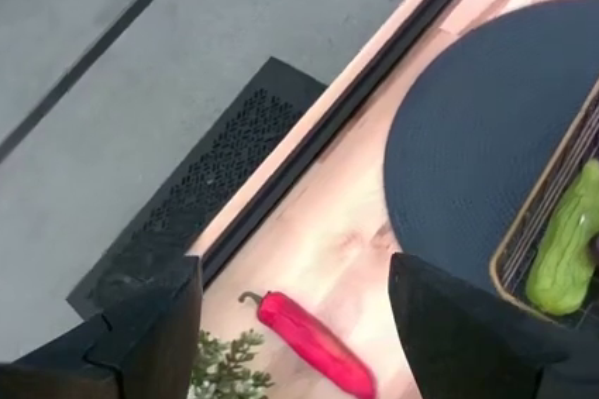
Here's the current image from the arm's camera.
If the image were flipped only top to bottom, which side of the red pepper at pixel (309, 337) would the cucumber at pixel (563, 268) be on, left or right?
right

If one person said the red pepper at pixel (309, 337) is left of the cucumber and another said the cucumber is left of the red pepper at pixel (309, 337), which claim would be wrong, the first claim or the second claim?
the second claim

